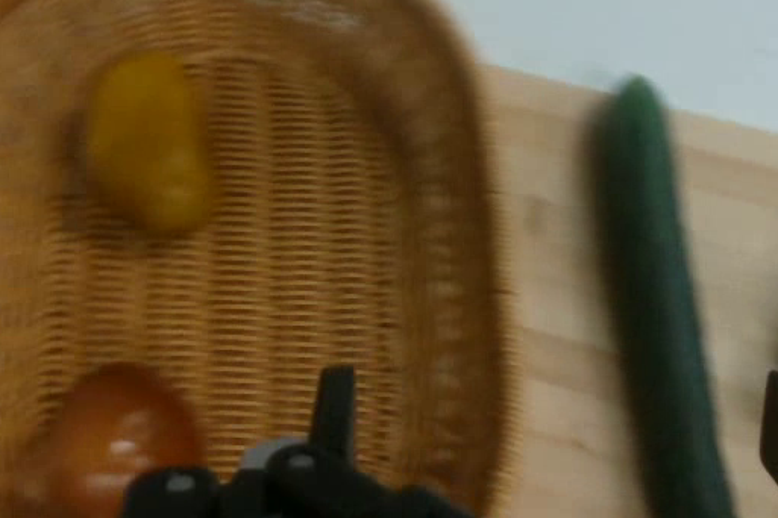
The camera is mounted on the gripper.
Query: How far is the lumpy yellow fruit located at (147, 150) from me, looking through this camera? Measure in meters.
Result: Estimated at 0.413 m.
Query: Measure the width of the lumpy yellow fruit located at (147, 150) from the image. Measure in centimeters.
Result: Looks like 5.4 cm.
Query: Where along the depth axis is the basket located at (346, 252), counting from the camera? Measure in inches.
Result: Looks like 17.9 in.
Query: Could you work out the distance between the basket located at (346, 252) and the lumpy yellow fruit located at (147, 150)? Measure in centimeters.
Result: About 10.7 cm.
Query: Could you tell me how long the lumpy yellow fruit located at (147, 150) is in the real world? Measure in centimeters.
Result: around 8.6 cm
